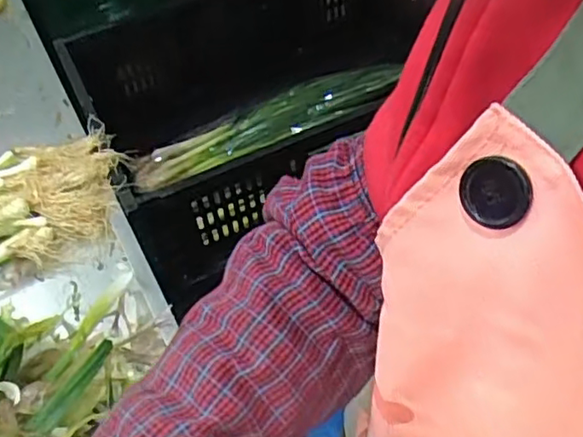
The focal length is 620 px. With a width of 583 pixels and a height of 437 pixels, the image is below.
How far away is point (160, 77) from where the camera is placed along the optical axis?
941 millimetres

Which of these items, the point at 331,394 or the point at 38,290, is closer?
the point at 331,394

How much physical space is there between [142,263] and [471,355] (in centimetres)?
44.6

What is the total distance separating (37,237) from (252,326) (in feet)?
1.346

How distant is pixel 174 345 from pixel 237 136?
0.577 meters

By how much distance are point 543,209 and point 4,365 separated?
465 mm

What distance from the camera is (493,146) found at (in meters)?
0.203

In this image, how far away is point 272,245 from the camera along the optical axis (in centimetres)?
34.7

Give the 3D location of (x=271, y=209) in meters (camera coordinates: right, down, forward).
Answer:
(-0.012, -0.005, 0.359)

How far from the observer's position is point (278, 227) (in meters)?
0.350

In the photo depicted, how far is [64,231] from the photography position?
66.7cm

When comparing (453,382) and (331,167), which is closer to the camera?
(453,382)

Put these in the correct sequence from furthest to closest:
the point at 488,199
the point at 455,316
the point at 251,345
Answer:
the point at 251,345
the point at 455,316
the point at 488,199

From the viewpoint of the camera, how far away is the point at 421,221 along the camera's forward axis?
0.230 meters

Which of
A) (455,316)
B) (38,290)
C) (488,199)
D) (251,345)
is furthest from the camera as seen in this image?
(38,290)

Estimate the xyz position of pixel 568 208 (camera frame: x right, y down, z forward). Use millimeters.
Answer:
(84, -3, 191)

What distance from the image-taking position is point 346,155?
0.334 meters

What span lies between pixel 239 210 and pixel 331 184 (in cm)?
43.2

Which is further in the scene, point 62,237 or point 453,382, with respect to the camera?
point 62,237

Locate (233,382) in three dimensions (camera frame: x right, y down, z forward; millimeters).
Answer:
(-29, 83, 314)

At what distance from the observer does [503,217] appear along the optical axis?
205 millimetres

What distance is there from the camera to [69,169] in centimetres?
67.8

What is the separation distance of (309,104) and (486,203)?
72.6cm
